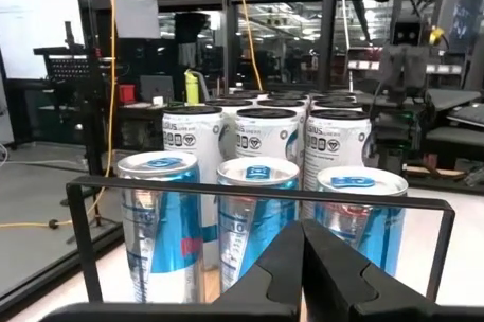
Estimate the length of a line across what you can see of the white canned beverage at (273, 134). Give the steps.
Actual size ≈ 5.4 cm
Edges: (238, 133), (298, 136)
Apparent size = √((298 − 238)² + (136 − 133)²) = 60 px
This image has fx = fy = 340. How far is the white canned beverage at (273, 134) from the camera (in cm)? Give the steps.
Depth = focal length × actual size ÷ apparent size = 340 × 5.4 ÷ 60 = 30.6 cm
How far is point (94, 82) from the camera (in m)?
2.195
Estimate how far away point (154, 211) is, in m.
0.212
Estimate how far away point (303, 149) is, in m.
0.395
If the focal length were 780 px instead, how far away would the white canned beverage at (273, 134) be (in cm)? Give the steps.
Depth = focal length × actual size ÷ apparent size = 780 × 5.4 ÷ 60 = 70.2 cm
